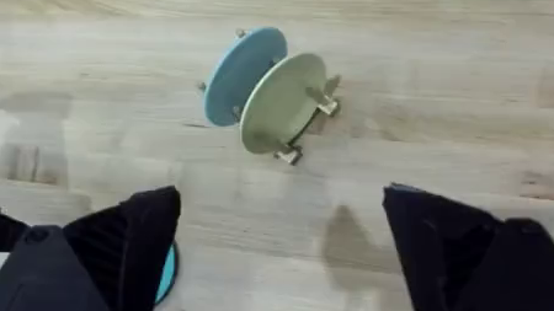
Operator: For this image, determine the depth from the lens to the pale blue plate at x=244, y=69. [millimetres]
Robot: Depth: 425 millimetres.
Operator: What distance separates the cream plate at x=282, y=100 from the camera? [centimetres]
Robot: I'd say 43.7 centimetres.
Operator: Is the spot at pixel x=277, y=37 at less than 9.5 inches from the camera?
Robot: no
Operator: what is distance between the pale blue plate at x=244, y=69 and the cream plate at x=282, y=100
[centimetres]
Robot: It comes to 4.7 centimetres.
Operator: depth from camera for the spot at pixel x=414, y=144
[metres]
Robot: About 0.470 metres from the camera.
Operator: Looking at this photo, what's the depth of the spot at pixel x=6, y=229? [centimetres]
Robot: Close to 39.7 centimetres.
